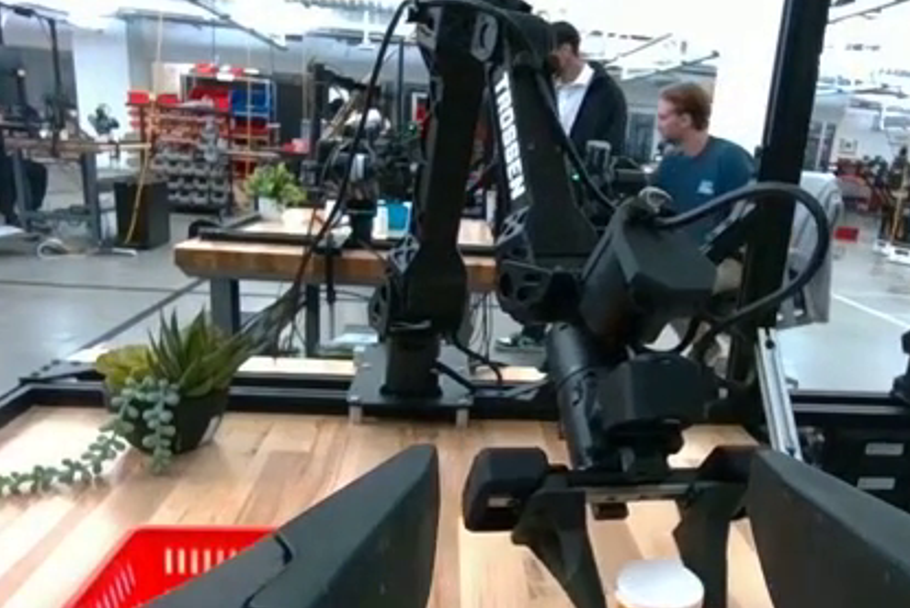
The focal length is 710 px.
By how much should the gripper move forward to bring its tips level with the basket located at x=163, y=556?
~23.7 cm
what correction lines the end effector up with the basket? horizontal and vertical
left: 22.2 cm; down: 18.0 cm
